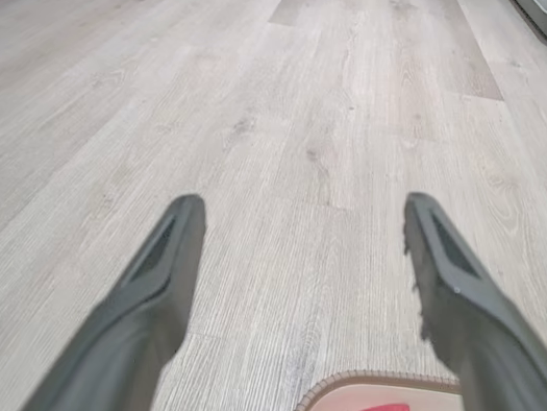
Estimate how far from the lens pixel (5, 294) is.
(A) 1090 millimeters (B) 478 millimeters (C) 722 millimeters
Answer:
C
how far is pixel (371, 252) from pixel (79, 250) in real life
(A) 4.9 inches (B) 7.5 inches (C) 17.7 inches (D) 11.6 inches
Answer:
C
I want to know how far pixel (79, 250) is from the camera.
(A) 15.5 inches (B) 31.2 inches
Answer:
B
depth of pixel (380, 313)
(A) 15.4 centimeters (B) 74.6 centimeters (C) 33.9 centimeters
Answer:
B
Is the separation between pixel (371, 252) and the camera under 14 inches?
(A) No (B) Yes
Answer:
A
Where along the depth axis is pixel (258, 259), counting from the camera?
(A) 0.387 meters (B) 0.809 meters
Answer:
B
